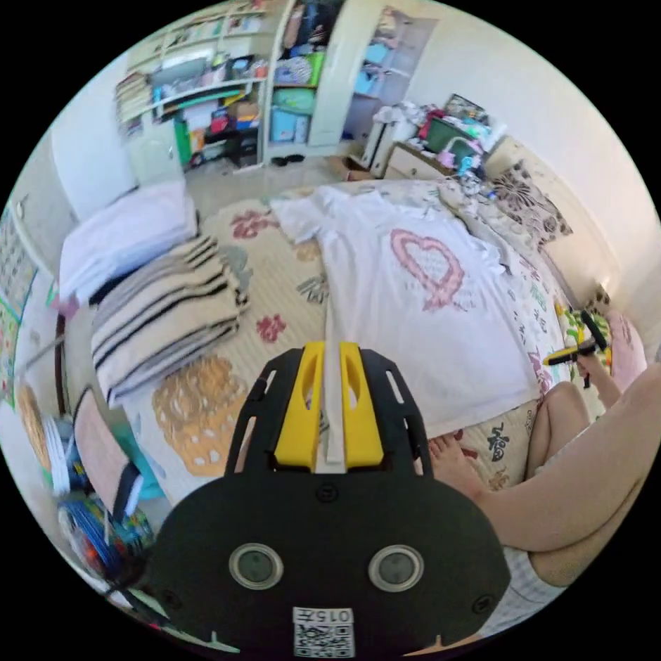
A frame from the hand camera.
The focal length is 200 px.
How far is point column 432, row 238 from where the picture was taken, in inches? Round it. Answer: roughly 21 inches
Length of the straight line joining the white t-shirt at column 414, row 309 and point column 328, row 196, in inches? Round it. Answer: roughly 18 inches
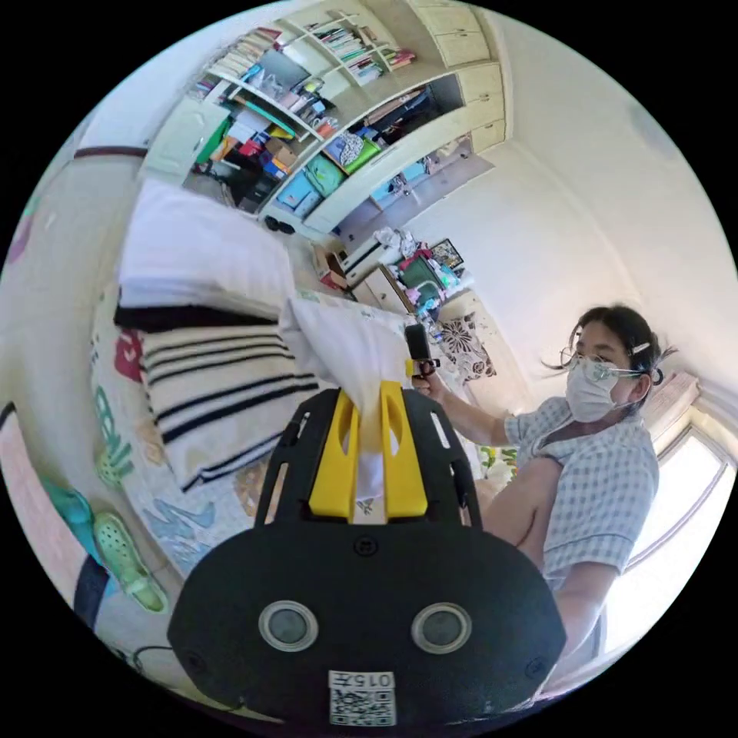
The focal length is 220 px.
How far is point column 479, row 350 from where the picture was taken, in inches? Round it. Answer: roughly 73 inches
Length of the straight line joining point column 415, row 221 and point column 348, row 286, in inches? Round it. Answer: roughly 48 inches
